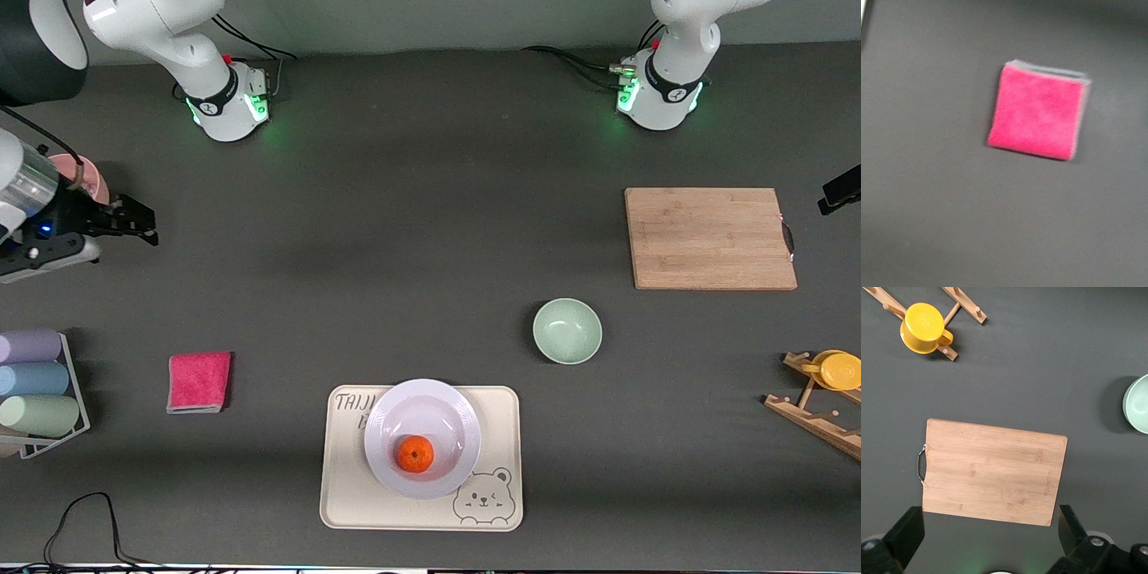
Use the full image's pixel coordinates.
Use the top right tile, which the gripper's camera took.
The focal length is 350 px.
Query: Grasp planning: width of the folded pink cloth seen at 1037,109 in millimeters? No need to be exact. Number only.
Result: 120
Query: Depth to the folded pink cloth seen at 1037,109, please. (Unit: millimeters) No need to be exact. Number only.
Result: 483
